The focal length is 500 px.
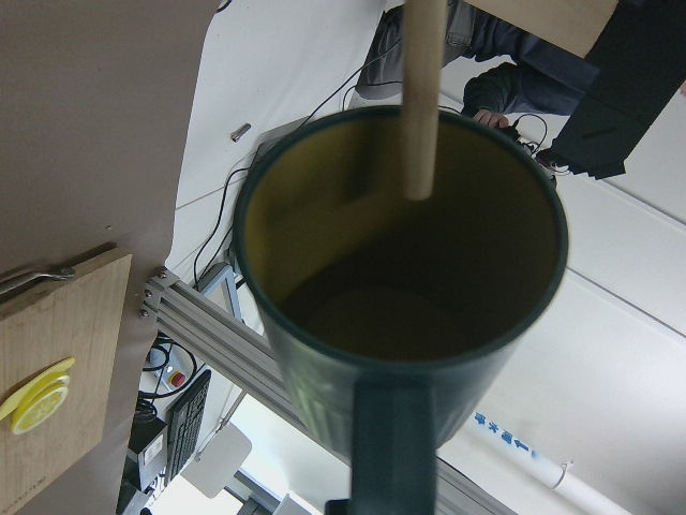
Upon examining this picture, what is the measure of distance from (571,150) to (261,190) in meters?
0.89

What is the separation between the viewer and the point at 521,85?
1.33m

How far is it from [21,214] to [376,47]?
97.6 centimetres

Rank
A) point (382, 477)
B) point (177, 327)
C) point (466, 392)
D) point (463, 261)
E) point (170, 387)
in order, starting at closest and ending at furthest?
point (382, 477), point (466, 392), point (463, 261), point (177, 327), point (170, 387)

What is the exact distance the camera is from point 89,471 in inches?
28.67

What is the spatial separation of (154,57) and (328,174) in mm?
313

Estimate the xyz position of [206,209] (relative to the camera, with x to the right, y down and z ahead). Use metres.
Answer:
(-0.230, -0.085, 0.835)

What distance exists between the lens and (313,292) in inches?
7.49

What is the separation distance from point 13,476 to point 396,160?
57.8 cm

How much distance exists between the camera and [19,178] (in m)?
0.35

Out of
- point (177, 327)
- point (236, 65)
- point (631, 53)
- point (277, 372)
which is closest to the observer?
point (277, 372)

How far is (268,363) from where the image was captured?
0.54 m

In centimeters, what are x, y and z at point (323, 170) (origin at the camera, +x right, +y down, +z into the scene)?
(-0.6, -2.8, 15.4)

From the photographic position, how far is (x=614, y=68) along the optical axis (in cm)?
81.4

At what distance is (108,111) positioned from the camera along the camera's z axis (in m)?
0.39

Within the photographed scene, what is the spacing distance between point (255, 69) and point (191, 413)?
3.116ft

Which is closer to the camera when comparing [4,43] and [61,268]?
[4,43]

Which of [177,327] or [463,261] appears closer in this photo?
[463,261]

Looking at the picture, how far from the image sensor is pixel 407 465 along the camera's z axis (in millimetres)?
93

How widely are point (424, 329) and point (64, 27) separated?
0.30 meters

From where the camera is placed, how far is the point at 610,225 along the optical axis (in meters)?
2.12

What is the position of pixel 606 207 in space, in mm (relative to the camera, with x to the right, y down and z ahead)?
(1106, -223, 2099)
